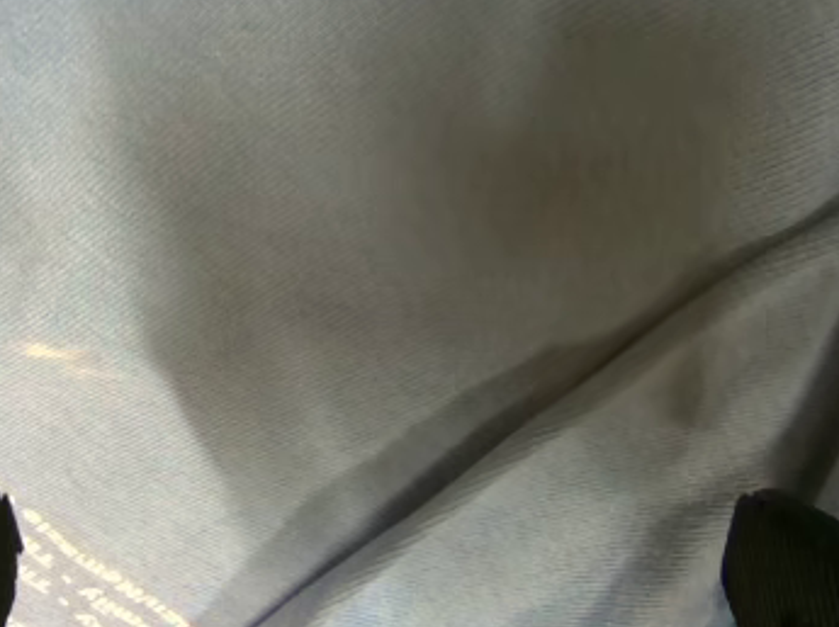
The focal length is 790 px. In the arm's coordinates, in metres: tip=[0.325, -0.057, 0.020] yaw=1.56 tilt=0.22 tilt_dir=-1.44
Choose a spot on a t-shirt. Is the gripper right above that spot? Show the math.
T-shirt: pixel (385, 193)
Going straight down, the gripper lands at: (409, 390)
Error right in the picture ≈ -0.004 m
Error up in the picture ≈ 0.032 m
Picture right, in the arm's axes = (cos(yaw), sin(yaw)) = (cos(1.56), sin(1.56)) = (0.011, 1.000)
Picture up, in the arm's axes = (-sin(yaw), cos(yaw)) = (-1.000, 0.011)
Move = error right × picture right + error up × picture up = -0.004 × (0.011, 1.000) + 0.032 × (-1.000, 0.011) = (-0.032, -0.004) m
Goal = tip + move = (0.325, -0.057) + (-0.032, -0.004) = (0.293, -0.061) m
Distance to move = √((-0.032)² + (-0.004)²) = 0.032 m
Lined up (within 0.02 m)? 0.032 ≥ 0.02, so no
